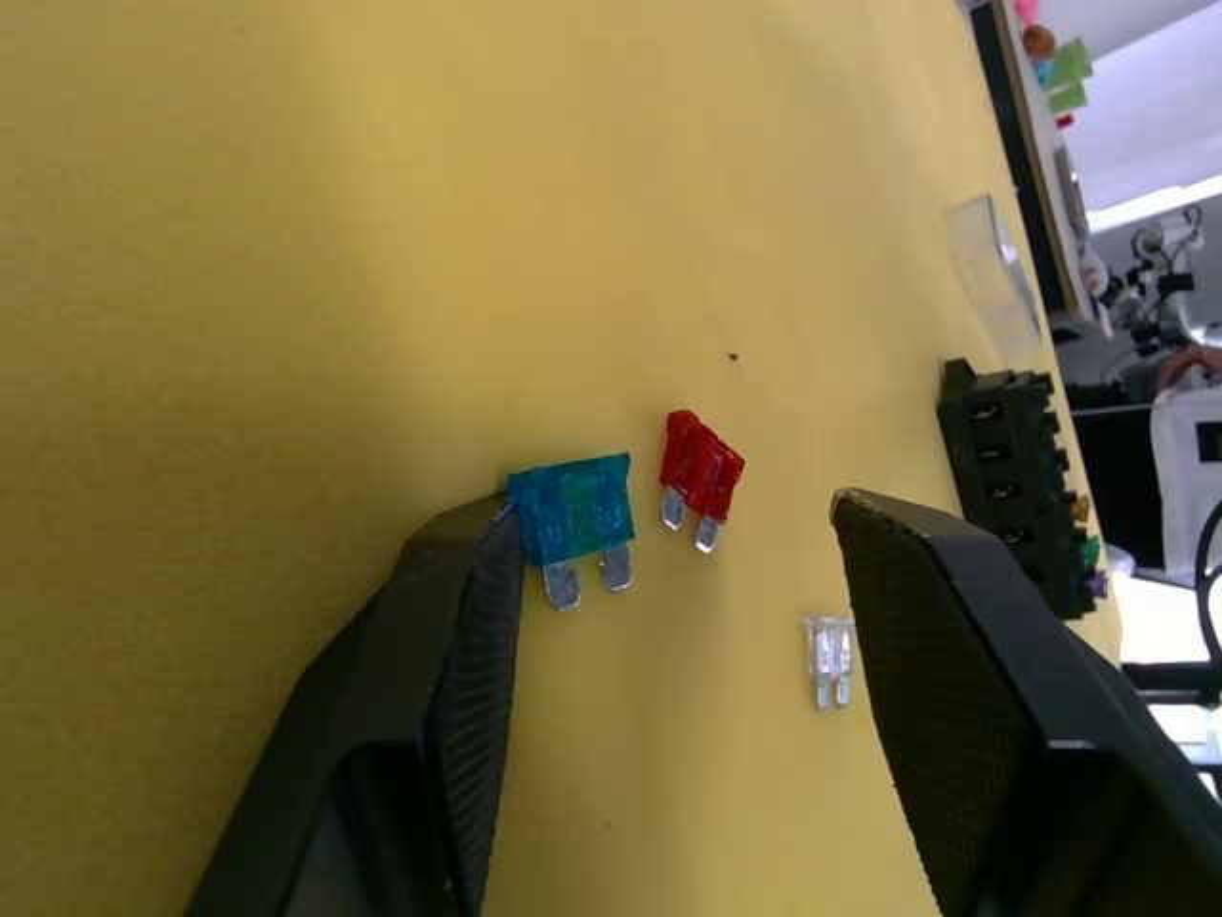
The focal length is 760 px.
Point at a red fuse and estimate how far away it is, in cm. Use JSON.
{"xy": [697, 467], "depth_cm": 12.5}
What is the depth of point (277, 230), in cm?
8.2
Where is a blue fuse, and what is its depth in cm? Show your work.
Position in the image: (573, 512)
Edge pixels: (523, 543), (633, 525)
Span in pixels = √((633 - 523)² + (543 - 525)²) = 111 px
Actual span ≈ 1.4 cm
Distance from the camera = focal length · actual span / span in pixels = 760 · 1.4 / 111 = 9.6 cm
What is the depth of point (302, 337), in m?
0.08
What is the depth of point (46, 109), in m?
0.07
